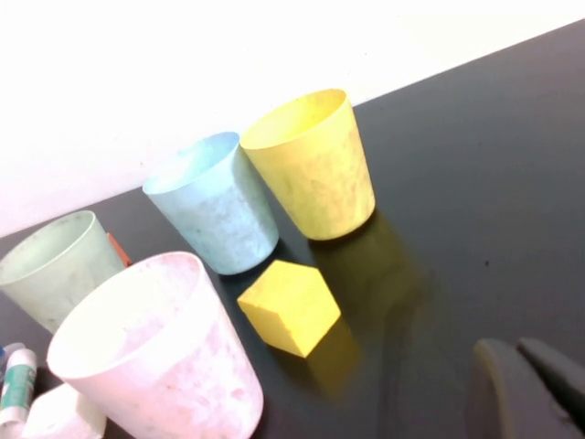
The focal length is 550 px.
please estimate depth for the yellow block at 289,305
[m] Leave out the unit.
0.291
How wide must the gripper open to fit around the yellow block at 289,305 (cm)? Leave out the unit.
4.9
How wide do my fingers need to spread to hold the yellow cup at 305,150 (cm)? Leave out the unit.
6.7
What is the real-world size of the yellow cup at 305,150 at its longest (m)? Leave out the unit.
0.106
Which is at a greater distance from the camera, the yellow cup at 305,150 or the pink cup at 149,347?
yellow cup
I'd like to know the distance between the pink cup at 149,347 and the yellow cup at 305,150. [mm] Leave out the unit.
171
